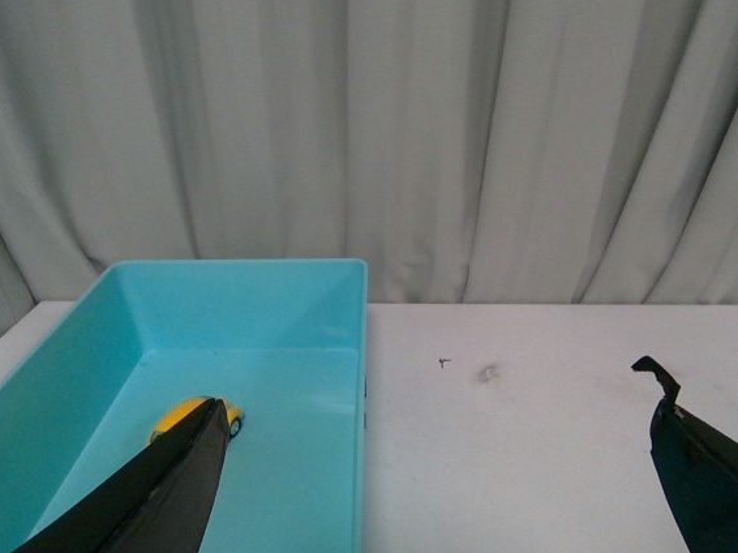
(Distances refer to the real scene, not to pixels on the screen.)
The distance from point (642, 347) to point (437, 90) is 34 centimeters.
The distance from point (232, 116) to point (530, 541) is 43 centimeters.
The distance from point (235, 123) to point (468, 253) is 27 centimeters.
